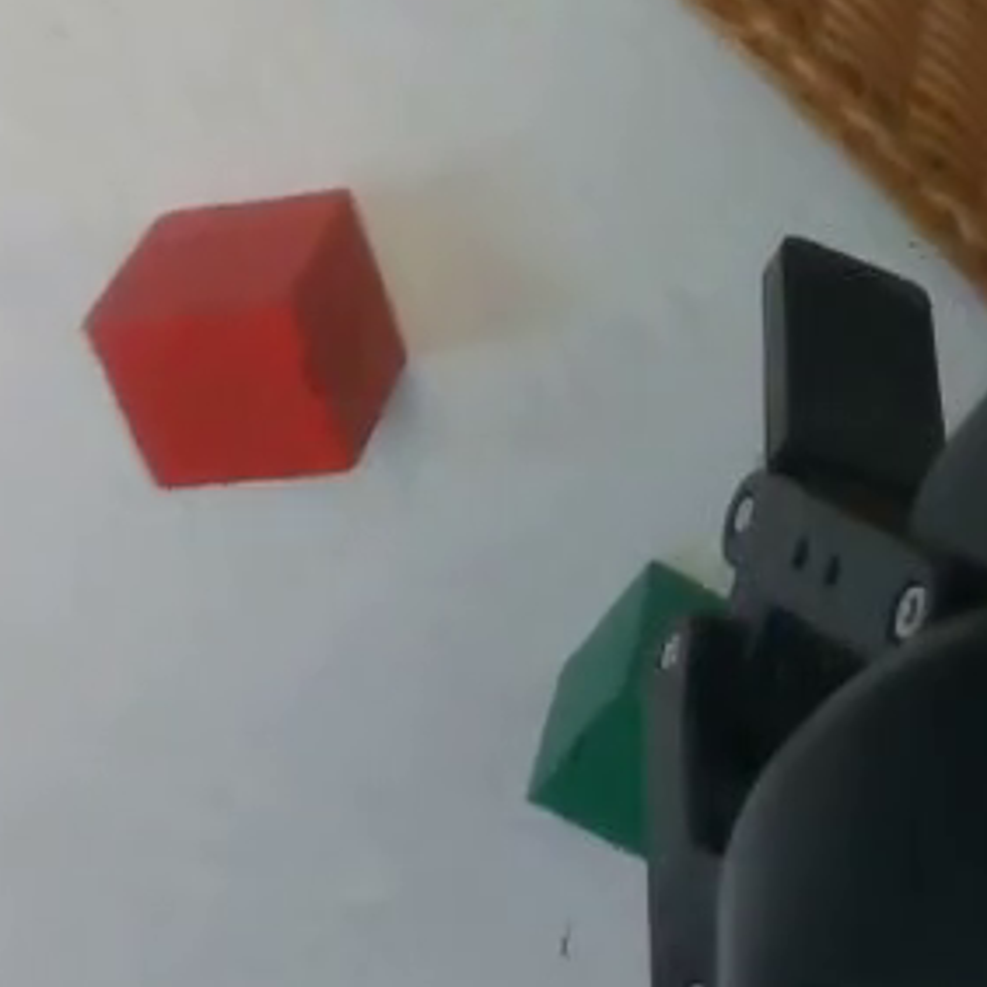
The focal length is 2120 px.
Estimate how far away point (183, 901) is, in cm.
64.8
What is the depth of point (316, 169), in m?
0.504
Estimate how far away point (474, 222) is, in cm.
50.7
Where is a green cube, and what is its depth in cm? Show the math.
Pixel: (589, 775)
Edge pixels: (582, 828), (663, 567)
Span in the image = √((663 − 582)² + (828 − 567)²) = 273 px
True span ≈ 6.8 cm
Depth = focal length × true span ÷ span in the image = 2120 × 6.8 ÷ 273 = 52.8 cm
